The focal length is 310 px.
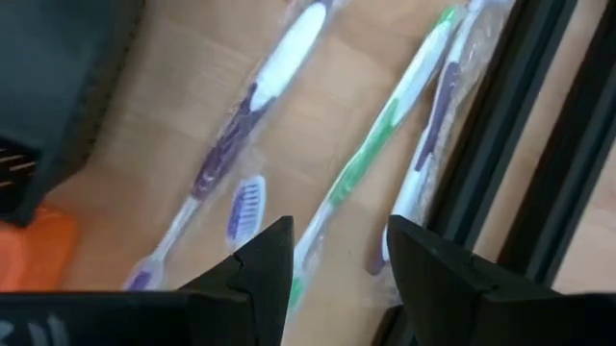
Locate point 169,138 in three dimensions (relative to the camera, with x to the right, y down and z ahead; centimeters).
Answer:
(-6.5, -1.7, 14.5)

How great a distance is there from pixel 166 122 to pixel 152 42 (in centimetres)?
3.6

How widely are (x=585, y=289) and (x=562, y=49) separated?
148mm

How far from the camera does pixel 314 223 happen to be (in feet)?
0.528

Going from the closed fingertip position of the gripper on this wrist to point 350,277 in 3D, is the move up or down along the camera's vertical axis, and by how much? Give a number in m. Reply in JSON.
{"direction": "down", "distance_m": 0.037}

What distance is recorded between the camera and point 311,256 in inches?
6.39

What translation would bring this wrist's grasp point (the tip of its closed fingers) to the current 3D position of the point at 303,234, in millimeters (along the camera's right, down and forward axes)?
(-13, 13, 51)

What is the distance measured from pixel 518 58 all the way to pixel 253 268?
0.550 ft

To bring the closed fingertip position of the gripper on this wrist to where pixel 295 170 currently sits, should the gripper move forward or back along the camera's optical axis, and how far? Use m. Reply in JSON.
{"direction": "forward", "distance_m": 0.048}

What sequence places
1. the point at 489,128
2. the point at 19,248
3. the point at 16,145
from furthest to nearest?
the point at 489,128 > the point at 16,145 > the point at 19,248

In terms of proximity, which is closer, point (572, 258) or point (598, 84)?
point (598, 84)

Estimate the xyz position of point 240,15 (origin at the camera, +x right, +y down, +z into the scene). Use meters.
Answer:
(-0.033, -0.075, 0.145)

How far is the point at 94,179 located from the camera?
141 mm

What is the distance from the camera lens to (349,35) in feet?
0.508

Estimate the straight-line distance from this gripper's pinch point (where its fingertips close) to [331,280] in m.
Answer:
0.068

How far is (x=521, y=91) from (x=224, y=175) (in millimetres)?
155

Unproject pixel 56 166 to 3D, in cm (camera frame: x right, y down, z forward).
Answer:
(-8.1, -0.2, 9.8)

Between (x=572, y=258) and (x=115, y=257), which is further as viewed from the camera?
(x=572, y=258)

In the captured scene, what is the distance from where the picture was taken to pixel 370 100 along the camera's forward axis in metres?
0.160

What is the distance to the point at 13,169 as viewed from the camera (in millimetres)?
117

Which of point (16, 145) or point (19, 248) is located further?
point (16, 145)

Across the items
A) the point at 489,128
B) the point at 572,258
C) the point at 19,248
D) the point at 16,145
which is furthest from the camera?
the point at 572,258

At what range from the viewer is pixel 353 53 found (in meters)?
0.156

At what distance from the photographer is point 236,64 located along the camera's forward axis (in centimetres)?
14.7

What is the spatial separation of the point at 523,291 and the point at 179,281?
0.143 meters

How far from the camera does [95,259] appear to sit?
14.4 centimetres

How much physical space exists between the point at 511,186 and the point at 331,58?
0.122 meters
